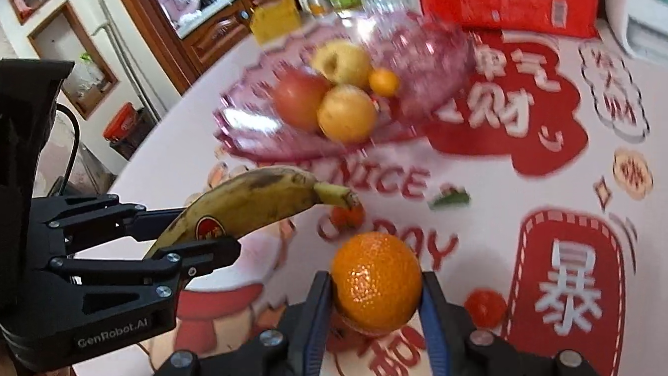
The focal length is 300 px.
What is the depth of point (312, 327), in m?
0.087
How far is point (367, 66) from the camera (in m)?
0.320
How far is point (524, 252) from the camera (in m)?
0.206
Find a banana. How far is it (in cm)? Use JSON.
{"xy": [258, 198], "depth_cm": 16.3}
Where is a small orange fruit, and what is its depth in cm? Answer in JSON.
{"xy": [377, 279], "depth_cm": 10.6}
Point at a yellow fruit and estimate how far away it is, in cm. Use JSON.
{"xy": [344, 63], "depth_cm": 31.0}
